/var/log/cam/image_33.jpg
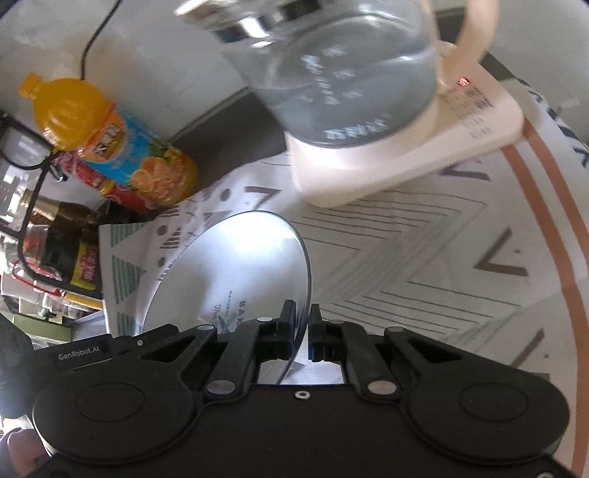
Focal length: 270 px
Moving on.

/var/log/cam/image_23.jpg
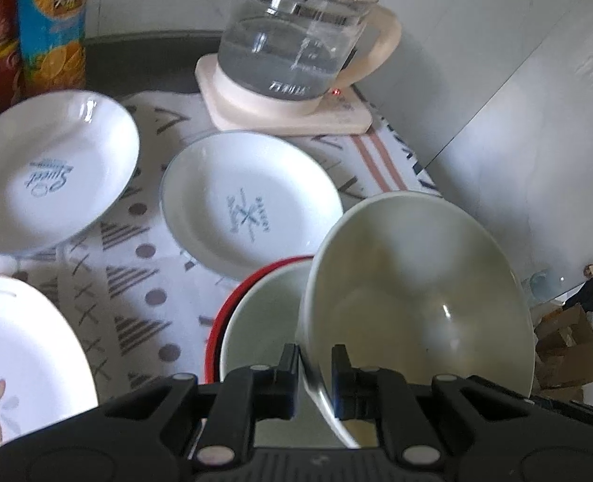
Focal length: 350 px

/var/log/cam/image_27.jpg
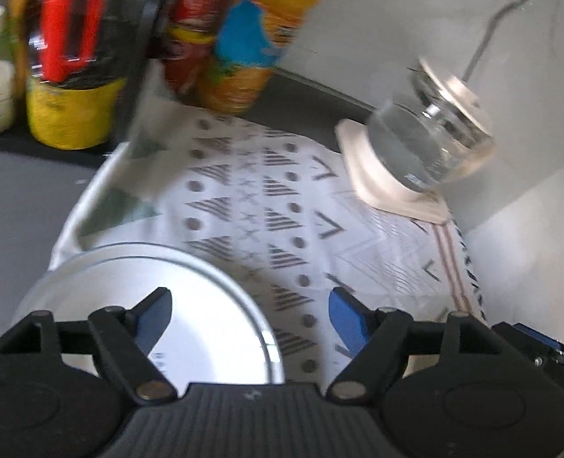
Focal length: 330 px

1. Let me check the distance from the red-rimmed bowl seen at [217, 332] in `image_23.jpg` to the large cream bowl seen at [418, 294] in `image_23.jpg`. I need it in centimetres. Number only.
13.1
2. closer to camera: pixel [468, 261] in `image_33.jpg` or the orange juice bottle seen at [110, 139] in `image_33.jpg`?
pixel [468, 261] in `image_33.jpg`
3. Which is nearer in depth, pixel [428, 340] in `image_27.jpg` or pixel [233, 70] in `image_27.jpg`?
pixel [428, 340] in `image_27.jpg`
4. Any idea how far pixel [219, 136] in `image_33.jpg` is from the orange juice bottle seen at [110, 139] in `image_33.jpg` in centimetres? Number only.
15.3
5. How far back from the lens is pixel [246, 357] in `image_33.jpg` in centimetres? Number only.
6.9
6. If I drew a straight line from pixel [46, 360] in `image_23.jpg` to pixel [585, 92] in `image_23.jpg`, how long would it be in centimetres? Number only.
112.8
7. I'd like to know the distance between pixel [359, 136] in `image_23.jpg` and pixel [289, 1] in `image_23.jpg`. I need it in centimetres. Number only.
24.0
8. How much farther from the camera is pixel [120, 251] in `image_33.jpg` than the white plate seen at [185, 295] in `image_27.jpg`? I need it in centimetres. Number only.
8.0
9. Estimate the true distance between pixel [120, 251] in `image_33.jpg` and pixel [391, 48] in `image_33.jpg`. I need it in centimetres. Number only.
41.5
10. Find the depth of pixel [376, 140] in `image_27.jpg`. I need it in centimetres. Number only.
45.8
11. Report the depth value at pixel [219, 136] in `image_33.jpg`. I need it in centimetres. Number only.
34.9
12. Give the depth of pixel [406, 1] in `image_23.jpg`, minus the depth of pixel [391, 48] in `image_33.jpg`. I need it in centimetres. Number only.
37.2
